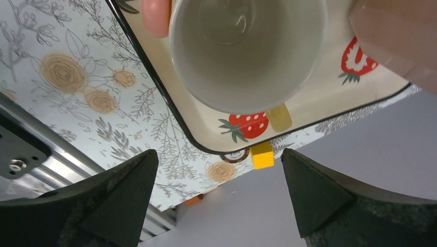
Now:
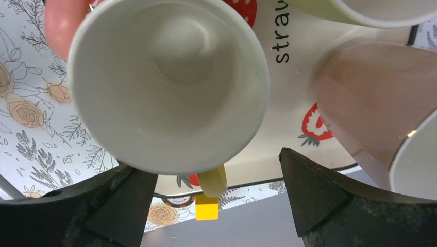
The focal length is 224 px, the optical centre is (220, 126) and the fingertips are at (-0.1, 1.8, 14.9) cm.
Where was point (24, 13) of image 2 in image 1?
[86, 13]
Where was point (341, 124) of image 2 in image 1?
[388, 48]
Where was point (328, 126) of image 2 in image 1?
[369, 57]
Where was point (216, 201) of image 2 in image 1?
[270, 149]
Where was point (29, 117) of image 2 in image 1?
[103, 104]
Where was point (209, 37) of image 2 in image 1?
out of view
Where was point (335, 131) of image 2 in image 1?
[382, 58]
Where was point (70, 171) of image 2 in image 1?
[141, 145]
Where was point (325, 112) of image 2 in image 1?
[368, 41]
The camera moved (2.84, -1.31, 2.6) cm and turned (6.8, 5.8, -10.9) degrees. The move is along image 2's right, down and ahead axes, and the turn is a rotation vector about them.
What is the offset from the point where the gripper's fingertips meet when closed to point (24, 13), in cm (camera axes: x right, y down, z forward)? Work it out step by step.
Same point in image 1: (86, 13)
Lens distortion: small
With the camera's turn undone = (86, 13) rotated by (-6.8, -5.8, 10.9) degrees = (85, 14)
Disparity in x = 85 - 24 = 61 px
Pixels from centre = 85 - 220 = -135 px
Depth = (focal length * move right - pixels from centre * move ahead) / disparity = (224 * 2.84 - (-135) * 2.6) / 61 = (636.16 - (-351)) / 61 = 987.16 / 61 = 16.2 cm
Right of the camera: about -14.4 cm
Down from the camera: about -8.3 cm
Offset = (right, down, depth) - fingertips = (-14.4, -8.3, 16.2) - (-0.1, 1.8, 14.9) = (-14.3, -10.1, 1.3) cm
Is that point where the fingertips would close? no
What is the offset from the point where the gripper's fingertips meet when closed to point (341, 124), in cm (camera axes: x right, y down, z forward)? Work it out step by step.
Same point in image 1: (388, 48)
Lens distortion: small
With the camera's turn undone = (388, 48) rotated by (-6.8, -5.8, 10.9) degrees = (360, 108)
Disparity in x = 360 - 341 = 19 px
Pixels from centre = 360 - 220 = 140 px
Depth = (focal length * move right - pixels from centre * move ahead) / disparity = (224 * 2.84 - 140 * 2.6) / 19 = (636.16 - 364) / 19 = 272.16 / 19 = 14.3 cm
Right of the camera = (x - centre x) * depth / focal length = (341 - 220) * 14.3 / 224 = 7.7 cm
Down from the camera = (y - centre y) * depth / focal length = (124 - 126) * 14.3 / 224 = -0.1 cm
Offset = (right, down, depth) - fingertips = (7.7, -0.1, 14.3) - (-0.1, 1.8, 14.9) = (7.8, -1.9, -0.6) cm
Is that point where the fingertips would close? no
